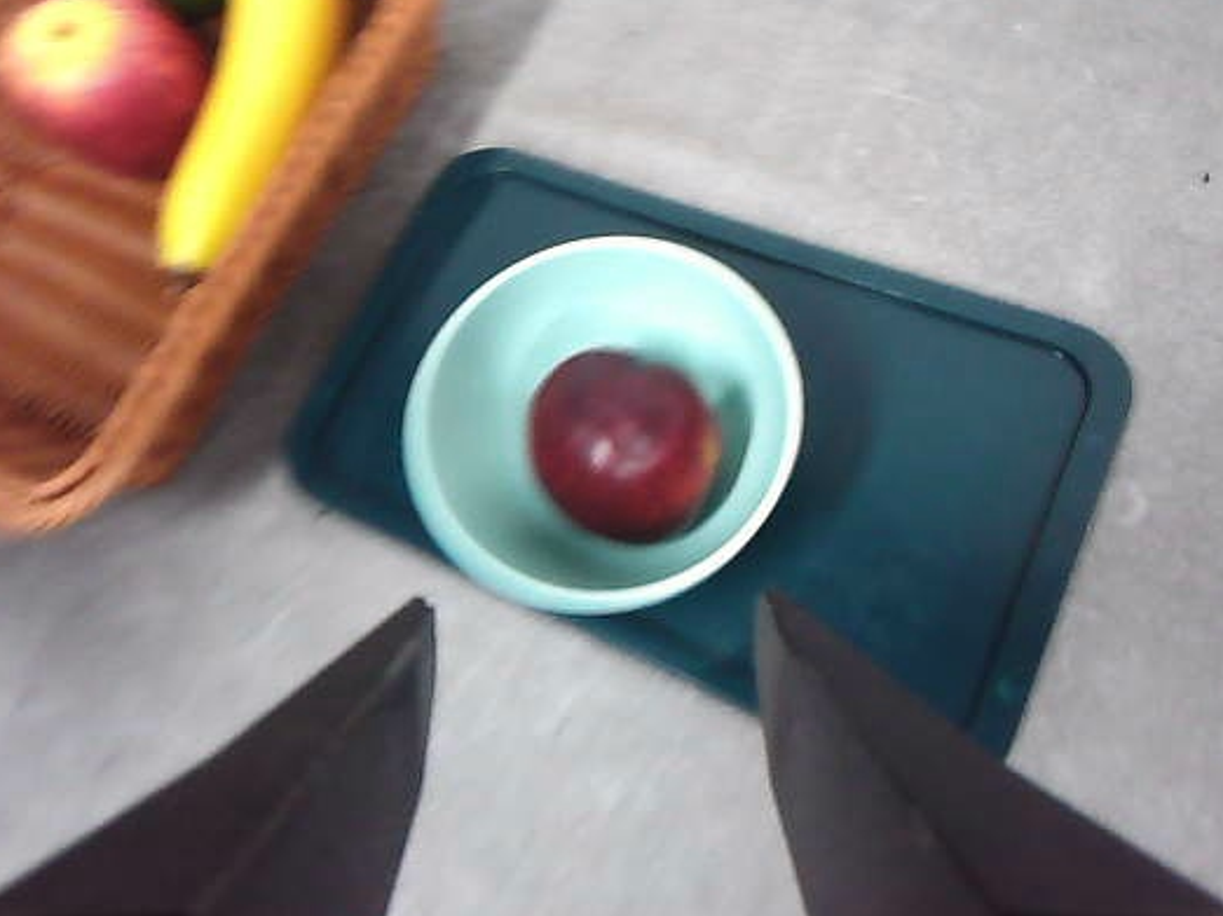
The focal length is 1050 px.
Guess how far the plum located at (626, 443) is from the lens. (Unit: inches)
It's 12.3 inches away.

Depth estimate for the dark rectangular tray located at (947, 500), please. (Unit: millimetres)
I'd estimate 344 millimetres.

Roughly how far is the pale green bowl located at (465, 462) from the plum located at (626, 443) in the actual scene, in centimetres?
About 6.0 centimetres.

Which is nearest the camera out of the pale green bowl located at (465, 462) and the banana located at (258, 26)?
The pale green bowl is closest.

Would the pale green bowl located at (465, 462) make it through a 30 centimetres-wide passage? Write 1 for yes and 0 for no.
1

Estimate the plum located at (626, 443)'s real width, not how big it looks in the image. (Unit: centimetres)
About 6.0 centimetres.

